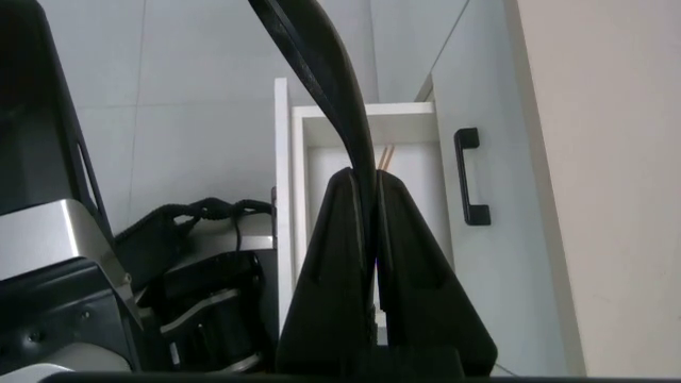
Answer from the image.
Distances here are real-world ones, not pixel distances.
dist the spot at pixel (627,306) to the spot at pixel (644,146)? roughly 11.6 centimeters
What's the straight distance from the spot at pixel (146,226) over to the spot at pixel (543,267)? roughly 74.9 centimeters
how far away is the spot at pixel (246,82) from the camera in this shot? roughly 110.7 centimeters
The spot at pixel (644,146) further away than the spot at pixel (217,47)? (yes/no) no
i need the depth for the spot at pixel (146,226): roughly 74.8 centimeters
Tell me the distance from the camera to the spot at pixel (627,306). roughly 22.9 centimeters
